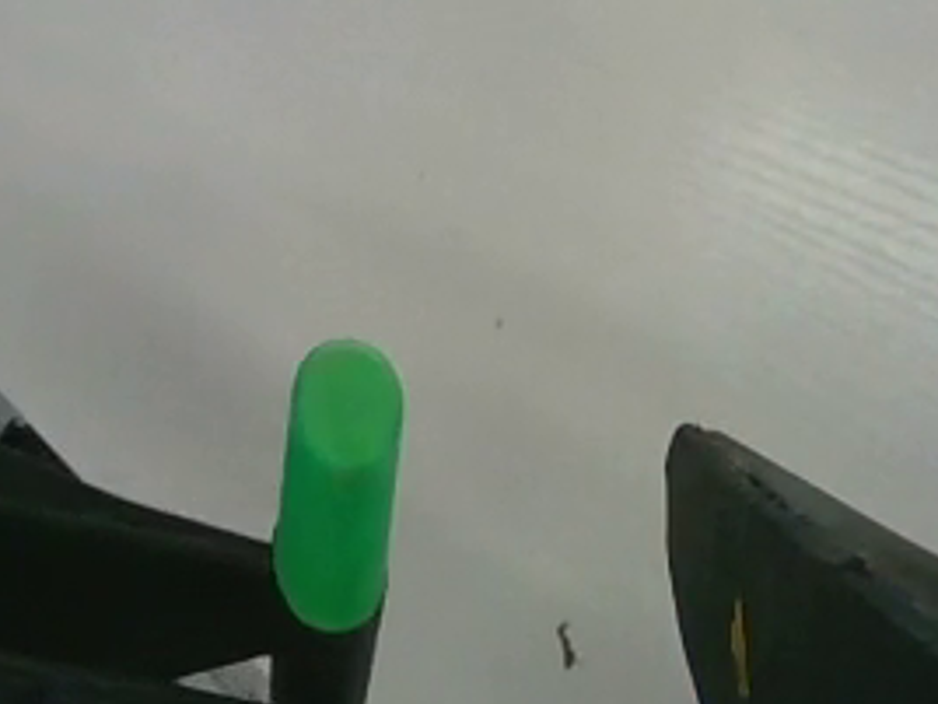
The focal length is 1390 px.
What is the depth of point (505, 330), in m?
0.400
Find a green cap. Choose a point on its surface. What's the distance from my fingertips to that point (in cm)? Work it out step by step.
Where the fingertips would meet: at (262, 466), depth ~ 14.9 cm
Green cap: at (348, 408), depth ~ 18.6 cm
Ahead = object depth - fingertip depth = 18.6 - 14.9 = 3.7 cm
Right of the fingertips ~ 1.0 cm
Down from the fingertips ~ -0.3 cm
Total distance = sqrt(ahead**2 + right**2 + down**2) = sqrt(3.7**2 + 1.0**2 + (-0.3)**2) = 3.8 cm
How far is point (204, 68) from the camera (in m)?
0.527
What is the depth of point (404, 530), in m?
0.411
